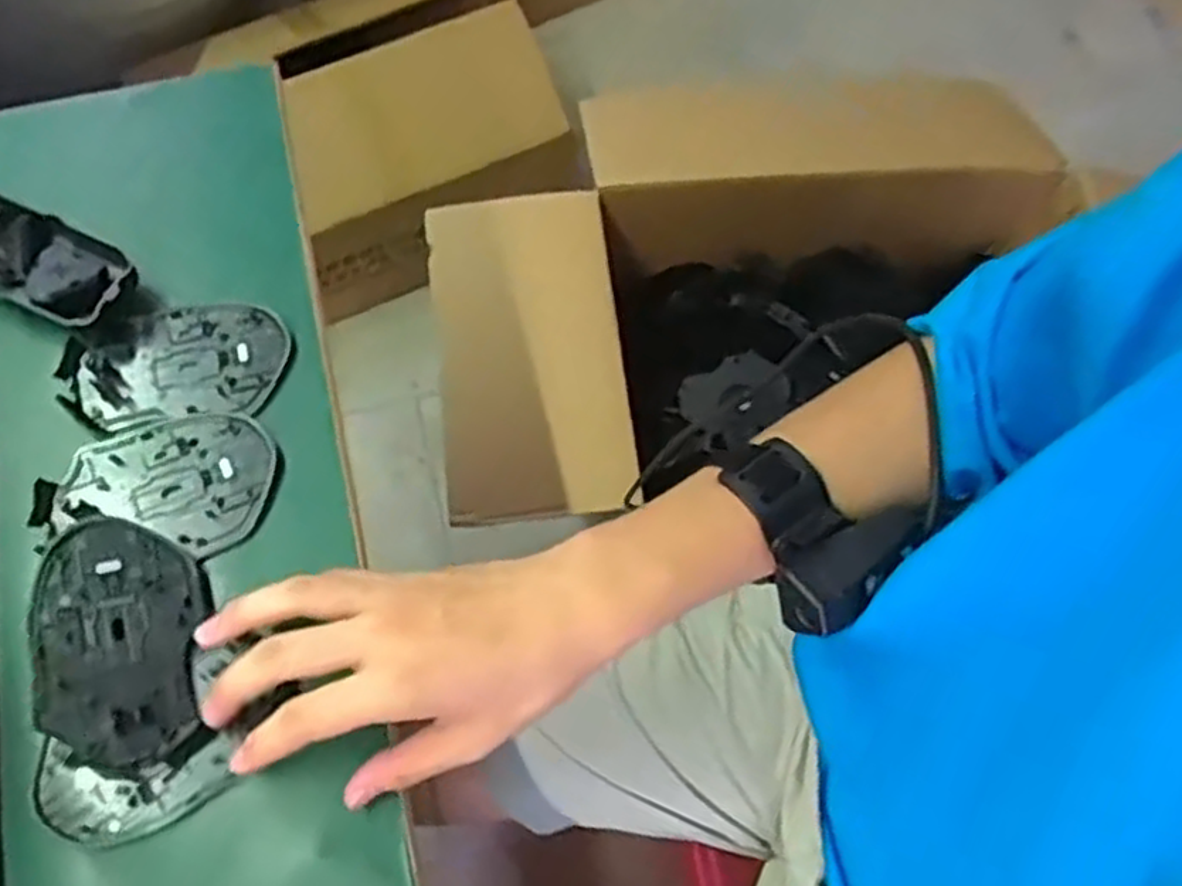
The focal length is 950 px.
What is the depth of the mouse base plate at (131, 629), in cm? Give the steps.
Endpoints: (120, 517), (120, 773)
Actual span ~ 11.9 cm
Apparent span = 773 - 517 = 256 px
Distance = focal length * actual span / apparent span = 950 * 11.9 / 256 = 44.2 cm
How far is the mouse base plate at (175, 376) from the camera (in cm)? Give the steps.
Endpoints: (56, 379), (294, 351)
Actual span ~ 12.8 cm
Apparent span = sqrt((294 - 56)**2 + (379 - 351)**2) = 240 px
Distance = focal length * actual span / apparent span = 950 * 12.8 / 240 = 50.7 cm
